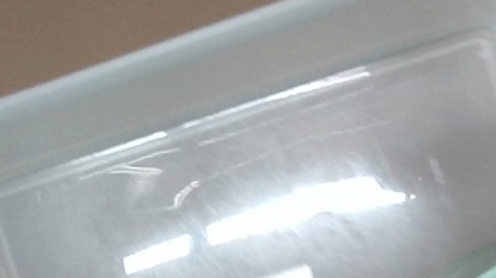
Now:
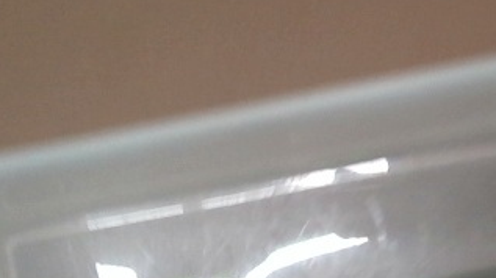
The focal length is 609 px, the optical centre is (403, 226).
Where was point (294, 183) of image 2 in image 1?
[210, 120]
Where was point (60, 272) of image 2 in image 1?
[32, 216]
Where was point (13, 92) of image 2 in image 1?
out of view
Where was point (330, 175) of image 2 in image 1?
[239, 110]
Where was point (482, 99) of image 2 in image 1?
[319, 25]
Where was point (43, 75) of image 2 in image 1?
out of view
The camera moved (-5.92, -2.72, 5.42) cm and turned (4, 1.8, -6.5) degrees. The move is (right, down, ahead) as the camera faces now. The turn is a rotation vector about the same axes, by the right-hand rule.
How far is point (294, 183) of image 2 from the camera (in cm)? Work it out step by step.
Match in image 1: (210, 120)
Lens distortion: small
Without the rotation = (210, 120) rotated by (-4, -1.8, 6.5) degrees = (202, 140)
Parallax in x = 202 - 294 = -92 px
Pixels from centre = 202 - 403 = -201 px
Depth = (focal length * move right - pixels from centre * move ahead) / parallax = (609 * (-5.92) - (-201) * 5.42) / (-92) = (-3605.28 - (-1089.42)) / (-92) = -2515.86 / (-92) = 27.3 cm
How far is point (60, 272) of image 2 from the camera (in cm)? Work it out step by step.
Match in image 1: (32, 216)
Lens distortion: small
Without the rotation = (32, 216) rotated by (-4, -1.8, 6.5) degrees = (7, 215)
Parallax in y = 215 - 272 = -57 px
Pixels from centre = 215 - 226 = -11 px
Depth = (focal length * move down - pixels from centre * move ahead) / parallax = (609 * (-2.72) - (-11) * 5.42) / (-57) = (-1656.48 - (-59.62)) / (-57) = -1596.86 / (-57) = 28.0 cm
